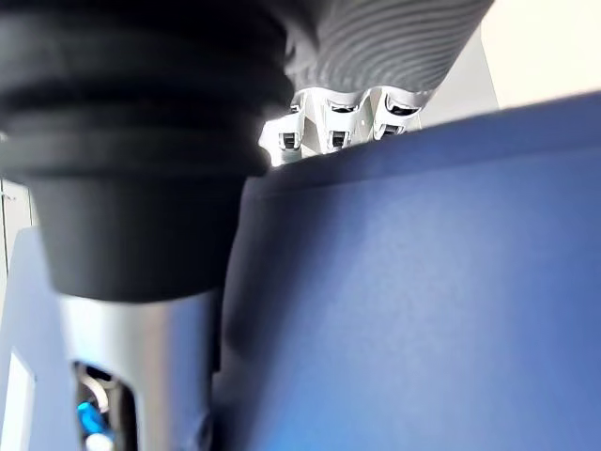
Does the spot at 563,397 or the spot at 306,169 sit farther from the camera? The spot at 306,169, I'd say.
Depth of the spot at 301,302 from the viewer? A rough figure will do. The camera is 3 in from the spot at 301,302.
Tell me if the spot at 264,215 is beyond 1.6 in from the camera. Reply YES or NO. YES.
